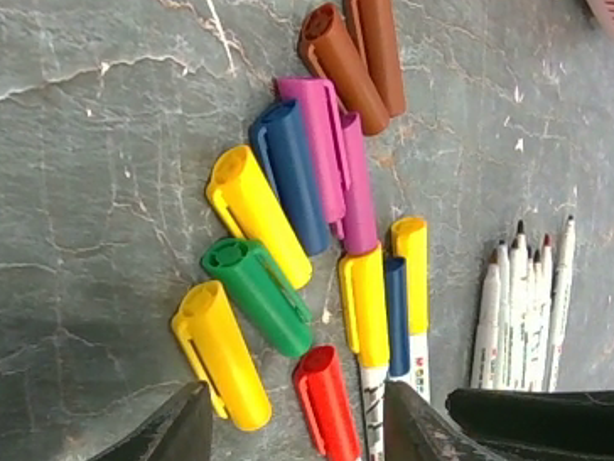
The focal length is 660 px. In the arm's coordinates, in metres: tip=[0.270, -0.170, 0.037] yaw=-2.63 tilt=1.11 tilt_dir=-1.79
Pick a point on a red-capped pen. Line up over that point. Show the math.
Red-capped pen: pixel (328, 404)
Spot straight below the gripper: (232, 384)
Error right in the image ≈ 0.044 m
Error up in the image ≈ -0.016 m
Image right, in the arm's axes = (cos(yaw), sin(yaw)) = (cos(-2.63), sin(-2.63)) = (-0.872, -0.490)
Image up, in the arm's axes = (-sin(yaw), cos(yaw)) = (0.490, -0.872)
Move = error right × image right + error up × image up = 0.044 × (-0.872, -0.490) + (-0.016) × (0.490, -0.872) = (-0.046, -0.008) m
Goal = tip + move = (0.270, -0.170) + (-0.046, -0.008) = (0.224, -0.178) m
Length of the move = √((-0.046)² + (-0.008)²) = 0.047 m
Lined up before moving (within 0.02 m)? 0.047 ≥ 0.02, so no
